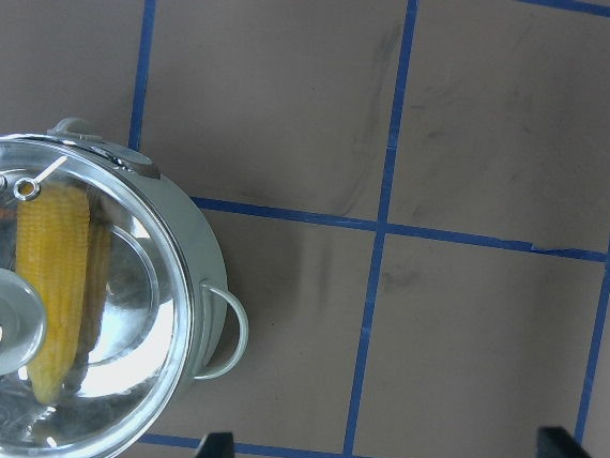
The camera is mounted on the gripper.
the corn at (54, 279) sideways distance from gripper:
Left 9.3 inches
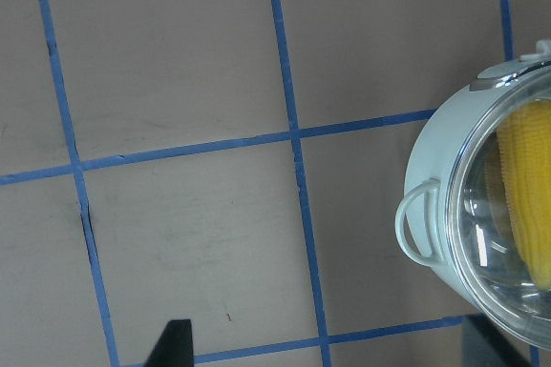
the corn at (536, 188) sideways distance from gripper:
Right 8.3 inches
